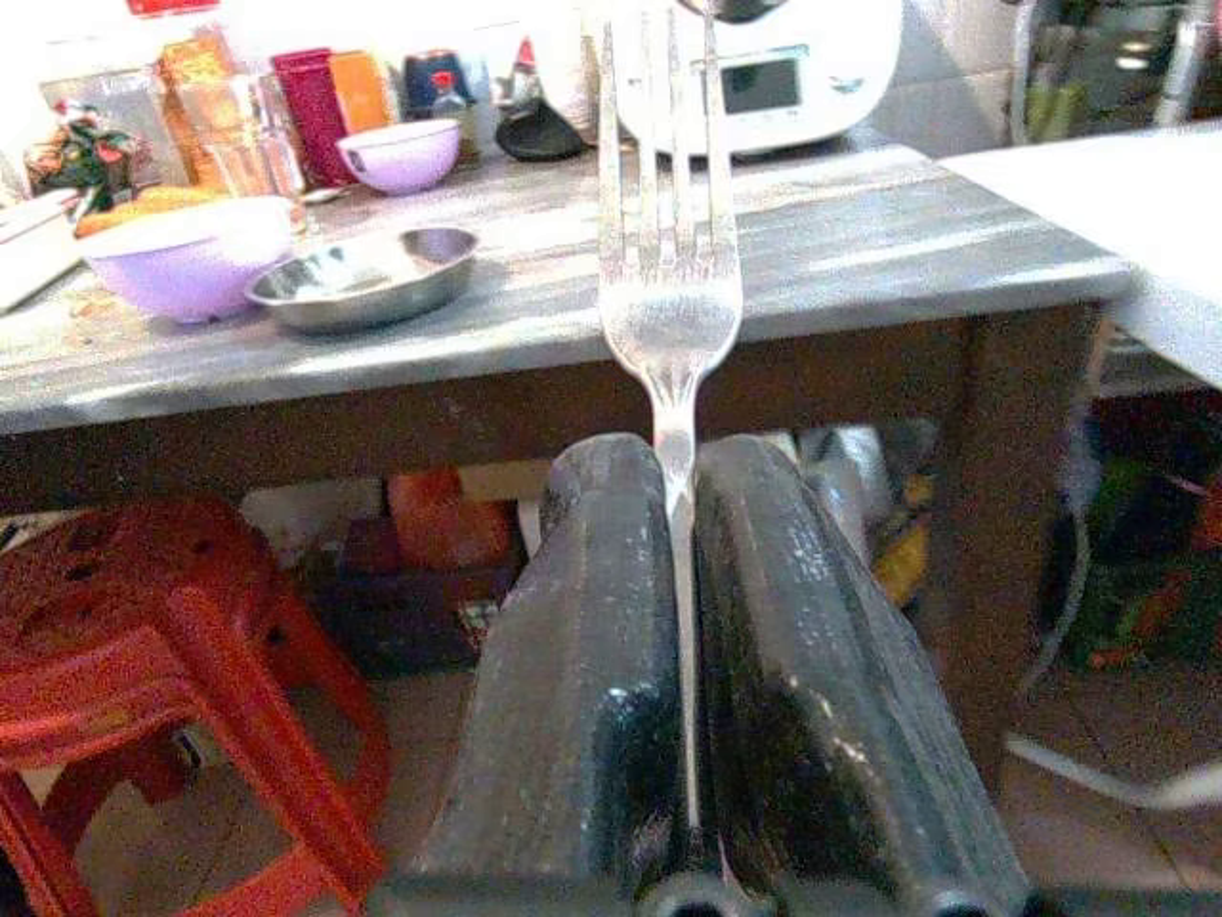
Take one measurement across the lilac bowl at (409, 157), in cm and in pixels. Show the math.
Physical span: about 12.0 cm
Edges: (349, 168), (457, 150)
Span in the image = sqrt((457 - 349)^2 + (168 - 150)^2) = 109 px
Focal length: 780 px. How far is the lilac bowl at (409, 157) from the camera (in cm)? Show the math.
Distance = focal length * physical span / span in the image = 780 * 12.0 / 109 = 85.9 cm
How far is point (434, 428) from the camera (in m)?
0.472
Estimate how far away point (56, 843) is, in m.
0.771
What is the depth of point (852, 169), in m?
0.660
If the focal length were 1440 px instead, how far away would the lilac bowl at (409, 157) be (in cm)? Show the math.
Distance = focal length * physical span / span in the image = 1440 * 12.0 / 109 = 158.5 cm
